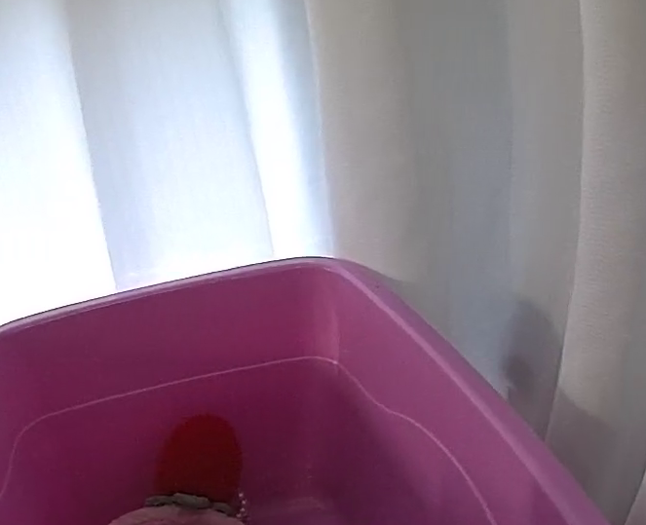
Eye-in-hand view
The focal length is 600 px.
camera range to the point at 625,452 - 10 inches
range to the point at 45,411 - 13 inches
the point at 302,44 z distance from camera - 15 inches
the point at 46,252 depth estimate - 15 inches
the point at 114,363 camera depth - 14 inches
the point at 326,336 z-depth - 15 inches
